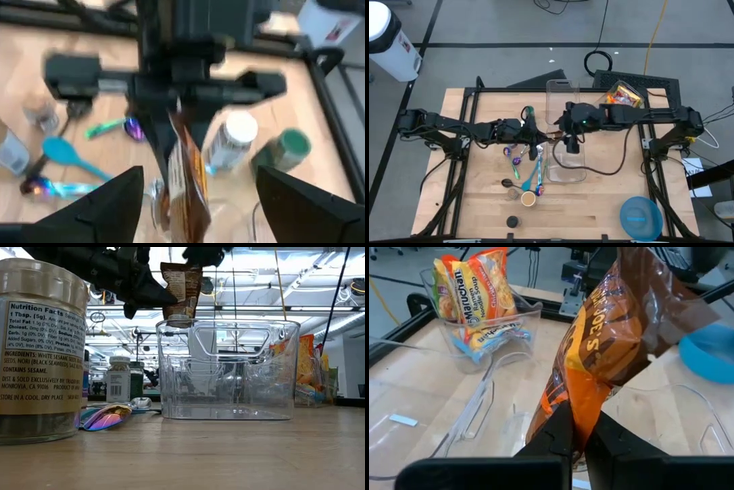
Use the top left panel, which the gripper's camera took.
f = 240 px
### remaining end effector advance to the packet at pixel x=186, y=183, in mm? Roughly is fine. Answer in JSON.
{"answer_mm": 17}

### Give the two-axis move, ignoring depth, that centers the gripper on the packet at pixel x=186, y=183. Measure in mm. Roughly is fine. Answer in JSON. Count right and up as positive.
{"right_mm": -5, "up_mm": -16}

